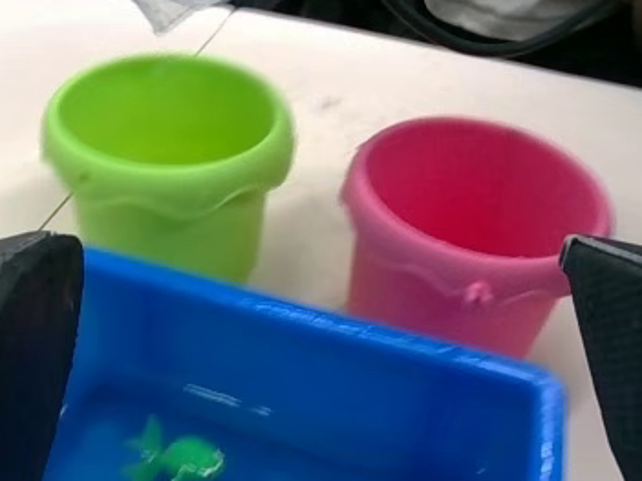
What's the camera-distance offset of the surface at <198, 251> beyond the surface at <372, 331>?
7.3 centimeters.
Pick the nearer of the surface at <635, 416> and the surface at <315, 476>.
The surface at <635, 416>.
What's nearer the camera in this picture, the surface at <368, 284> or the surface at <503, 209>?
The surface at <368, 284>.
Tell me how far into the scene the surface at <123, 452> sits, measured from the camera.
29.0 centimeters.
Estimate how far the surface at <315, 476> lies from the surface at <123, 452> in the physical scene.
8.0 centimeters.
